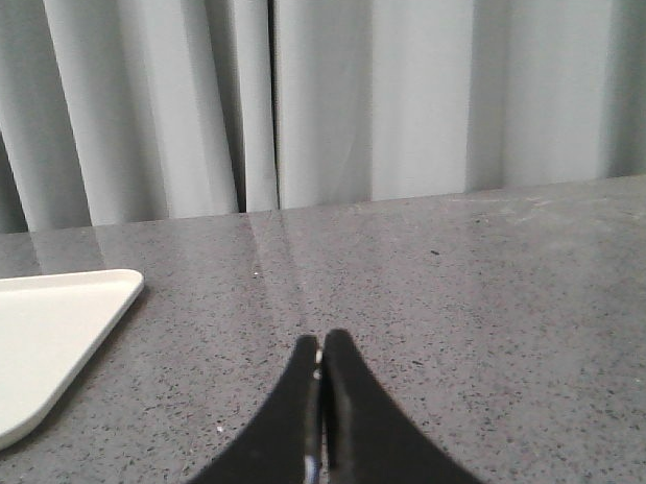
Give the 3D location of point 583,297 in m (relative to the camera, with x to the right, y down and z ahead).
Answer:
(0.183, 0.039, 0.366)

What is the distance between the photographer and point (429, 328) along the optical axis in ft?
1.132

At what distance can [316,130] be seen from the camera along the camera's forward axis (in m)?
0.630

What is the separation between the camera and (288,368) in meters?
0.096

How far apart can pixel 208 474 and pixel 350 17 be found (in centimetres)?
62.1

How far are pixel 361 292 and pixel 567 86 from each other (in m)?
0.415

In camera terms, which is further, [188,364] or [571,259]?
[571,259]

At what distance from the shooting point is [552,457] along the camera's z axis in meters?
0.233

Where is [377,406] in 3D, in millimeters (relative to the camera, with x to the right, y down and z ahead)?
(9, 26, 82)

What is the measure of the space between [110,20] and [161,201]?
0.225 metres

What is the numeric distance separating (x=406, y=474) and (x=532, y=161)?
678 millimetres

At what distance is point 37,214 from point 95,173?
10.6 centimetres

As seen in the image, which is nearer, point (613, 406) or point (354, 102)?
point (613, 406)

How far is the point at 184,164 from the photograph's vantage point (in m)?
0.641

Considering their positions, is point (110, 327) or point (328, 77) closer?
point (110, 327)

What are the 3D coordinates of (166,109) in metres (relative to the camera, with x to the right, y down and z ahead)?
(-0.189, -0.161, 0.620)

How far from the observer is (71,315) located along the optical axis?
405mm

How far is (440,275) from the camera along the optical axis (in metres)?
0.421

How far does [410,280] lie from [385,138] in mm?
298

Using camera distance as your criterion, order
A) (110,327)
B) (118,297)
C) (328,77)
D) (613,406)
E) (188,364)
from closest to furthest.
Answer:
(613,406)
(188,364)
(110,327)
(118,297)
(328,77)

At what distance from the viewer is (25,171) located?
0.647 meters

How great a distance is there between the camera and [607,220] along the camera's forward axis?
504 millimetres

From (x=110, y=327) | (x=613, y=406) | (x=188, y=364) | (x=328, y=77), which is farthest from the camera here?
(x=328, y=77)
